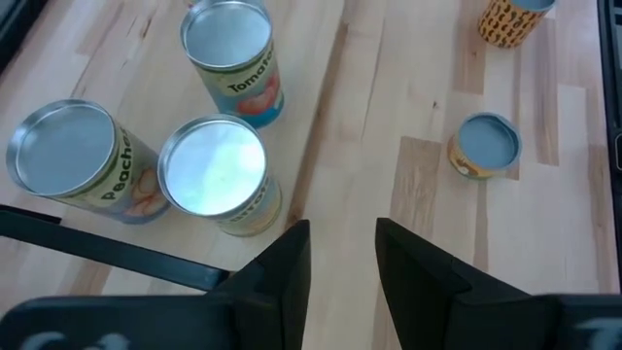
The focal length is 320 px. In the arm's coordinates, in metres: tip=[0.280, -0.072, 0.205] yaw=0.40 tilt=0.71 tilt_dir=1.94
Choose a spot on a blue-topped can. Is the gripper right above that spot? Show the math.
Blue-topped can: at (227, 42)
Where the gripper would land: (319, 273)
Offset right in the image: about -0.072 m
Offset up in the image: about 0.152 m
Image right, in the arm's axes = (cos(yaw), sin(yaw)) = (cos(0.40), sin(0.40)) = (0.921, 0.389)
Image up, in the arm's axes = (-sin(yaw), cos(yaw)) = (-0.389, 0.921)
Move = offset right * image right + offset up * image up = -0.072 * (0.921, 0.389) + 0.152 * (-0.389, 0.921) = (-0.125, 0.112) m
Target = tip + move = (0.280, -0.072) + (-0.125, 0.112) = (0.155, 0.040) m
Length of the move = sqrt((-0.125)^2 + 0.112^2) = 0.168 m
Lined up (within 0.02 m)? 0.168 >= 0.02, so no
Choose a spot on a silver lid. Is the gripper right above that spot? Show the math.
Silver lid: at (212, 168)
Where the gripper would land: (319, 273)
Offset right in the image: about -0.072 m
Offset up in the image: about 0.055 m
Image right, in the arm's axes = (cos(yaw), sin(yaw)) = (cos(0.40), sin(0.40)) = (0.921, 0.389)
Image up, in the arm's axes = (-sin(yaw), cos(yaw)) = (-0.389, 0.921)
Move = offset right * image right + offset up * image up = -0.072 * (0.921, 0.389) + 0.055 * (-0.389, 0.921) = (-0.088, 0.023) m
Target = tip + move = (0.280, -0.072) + (-0.088, 0.023) = (0.192, -0.049) m
Length of the move = sqrt((-0.088)^2 + 0.023^2) = 0.091 m
Lined up (within 0.02 m)? 0.091 >= 0.02, so no
